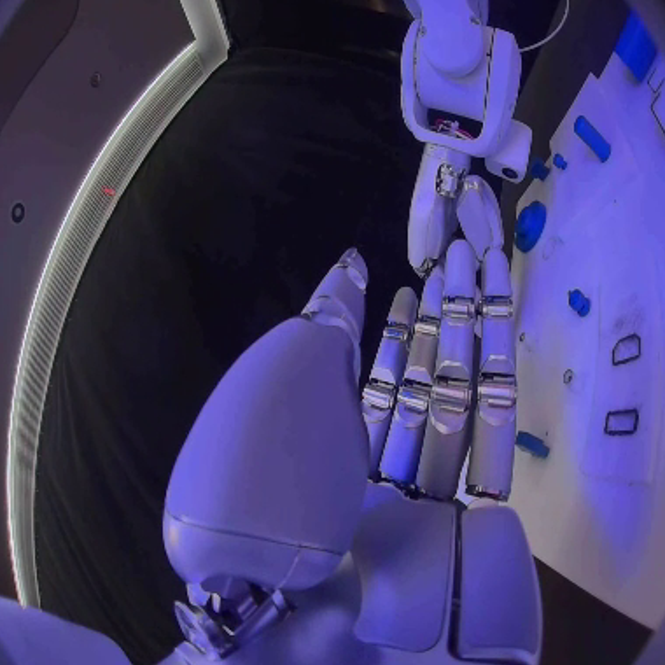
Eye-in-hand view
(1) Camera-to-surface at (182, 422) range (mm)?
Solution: From the viewpoint of this photo, the surface at (182, 422) is 597 millimeters away.
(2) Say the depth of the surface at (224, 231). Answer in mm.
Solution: From where the picture was taken, the surface at (224, 231) is about 698 millimeters away.
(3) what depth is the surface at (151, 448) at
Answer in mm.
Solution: The camera sees the surface at (151, 448) at a depth of 584 millimeters.
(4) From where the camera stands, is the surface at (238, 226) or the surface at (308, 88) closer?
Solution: Weighing the surface at (238, 226) against the surface at (308, 88) for camera distance, the nearer is the surface at (238, 226).
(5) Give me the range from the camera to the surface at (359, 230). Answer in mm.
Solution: Seen from the camera, the surface at (359, 230) lies at a depth of 672 millimeters.
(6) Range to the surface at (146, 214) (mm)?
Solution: In this image, the depth of the surface at (146, 214) is roughly 751 millimeters.
